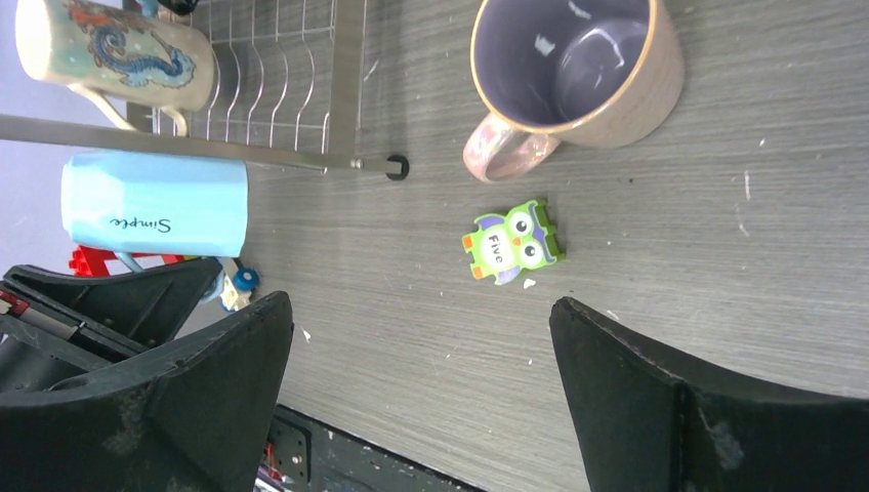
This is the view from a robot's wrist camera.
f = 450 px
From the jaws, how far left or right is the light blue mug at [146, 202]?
Roughly 186 millimetres left.

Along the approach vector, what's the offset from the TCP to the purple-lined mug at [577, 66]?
Roughly 211 millimetres.

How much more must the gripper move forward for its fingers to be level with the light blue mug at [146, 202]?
I'd say 133 millimetres.

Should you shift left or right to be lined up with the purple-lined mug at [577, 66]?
For the purple-lined mug at [577, 66], it's right.

